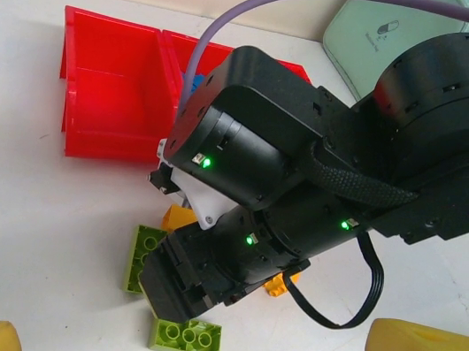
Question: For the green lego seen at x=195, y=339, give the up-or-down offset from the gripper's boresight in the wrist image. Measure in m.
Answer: 0.175m down.

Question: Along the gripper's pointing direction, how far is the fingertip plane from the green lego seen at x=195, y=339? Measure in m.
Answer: Approx. 0.167m.

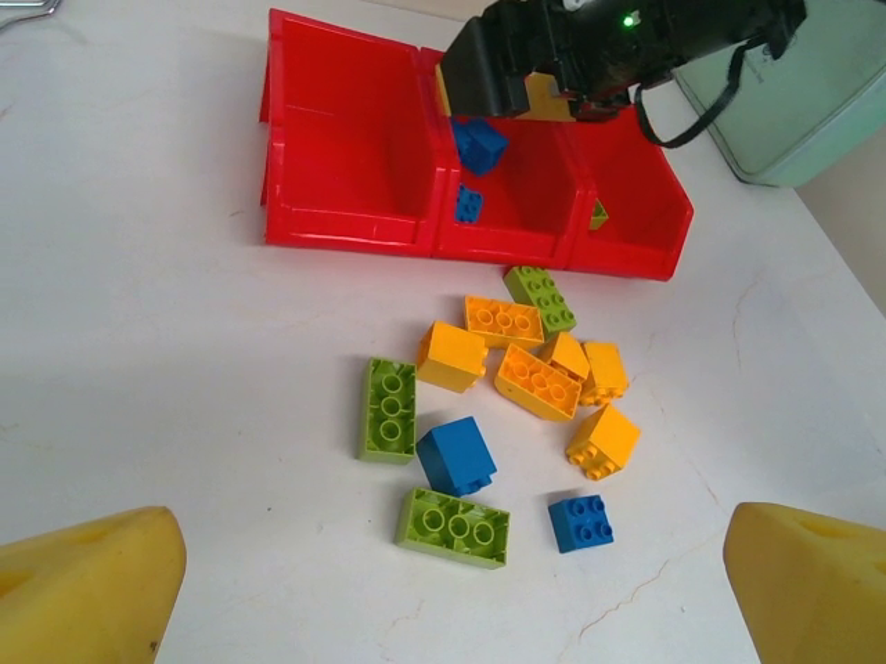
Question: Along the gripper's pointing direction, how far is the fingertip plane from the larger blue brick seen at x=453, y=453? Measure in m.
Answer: Approx. 0.195m.

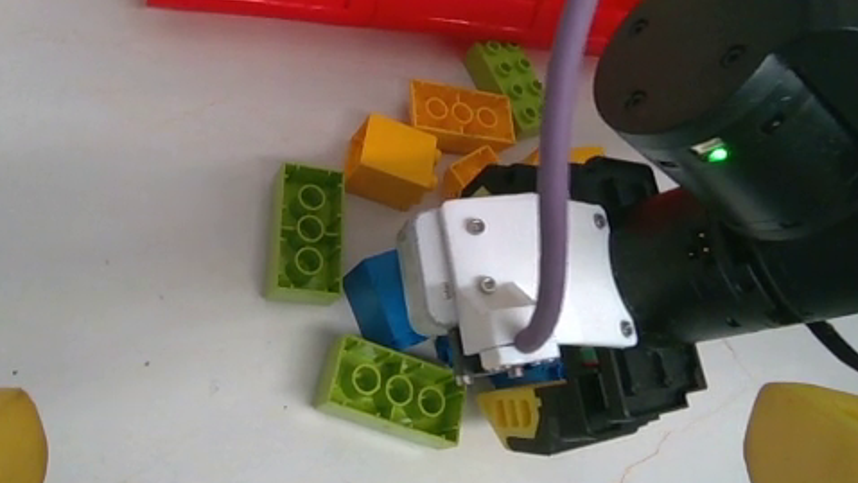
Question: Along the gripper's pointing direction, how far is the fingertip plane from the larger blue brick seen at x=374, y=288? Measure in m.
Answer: Approx. 0.194m.

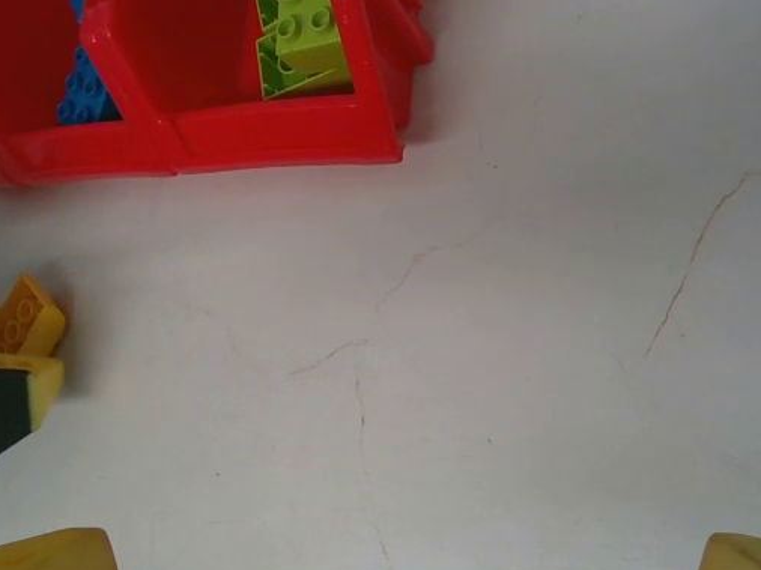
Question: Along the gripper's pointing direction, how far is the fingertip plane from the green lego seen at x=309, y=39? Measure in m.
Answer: Approx. 0.202m.

